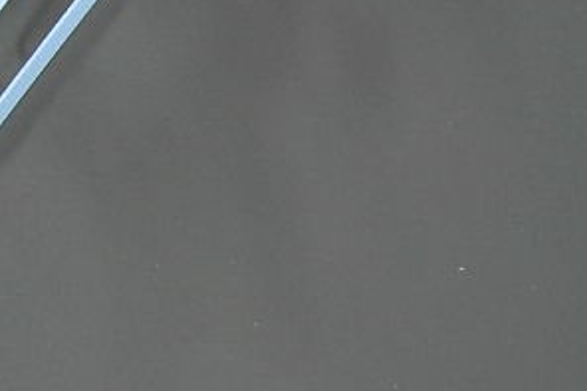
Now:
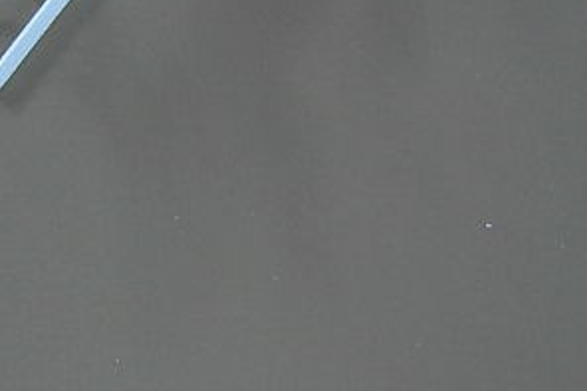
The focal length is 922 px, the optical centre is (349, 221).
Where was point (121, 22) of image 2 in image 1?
[102, 79]
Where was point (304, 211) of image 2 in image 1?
[282, 258]
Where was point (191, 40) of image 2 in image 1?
[169, 95]
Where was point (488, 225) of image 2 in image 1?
[461, 268]
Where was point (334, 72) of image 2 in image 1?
[308, 123]
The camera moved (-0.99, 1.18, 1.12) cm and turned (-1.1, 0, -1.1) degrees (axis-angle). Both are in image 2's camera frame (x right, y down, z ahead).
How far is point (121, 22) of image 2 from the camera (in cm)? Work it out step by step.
Match in image 1: (102, 79)
Lens distortion: small
Without the rotation = (102, 79) rotated by (1.1, 0, 1.1) degrees = (104, 56)
Disparity in y = 56 - 22 = 34 px
Pixels from centre = 56 - 221 = -165 px
Depth = (focal length * move down - pixels from centre * move ahead) / disparity = (922 * 1.18 - (-165) * 1.12) / 34 = (1087.96 - (-184.8)) / 34 = 1272.76 / 34 = 37.4 cm
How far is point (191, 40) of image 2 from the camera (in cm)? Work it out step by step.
Match in image 1: (169, 95)
Lens distortion: small
Without the rotation = (169, 95) rotated by (1.1, 0, 1.1) degrees = (171, 73)
Disparity in y = 73 - 40 = 33 px
Pixels from centre = 73 - 221 = -148 px
Depth = (focal length * move down - pixels from centre * move ahead) / disparity = (922 * 1.18 - (-148) * 1.12) / 33 = (1087.96 - (-165.76)) / 33 = 1253.72 / 33 = 38.0 cm
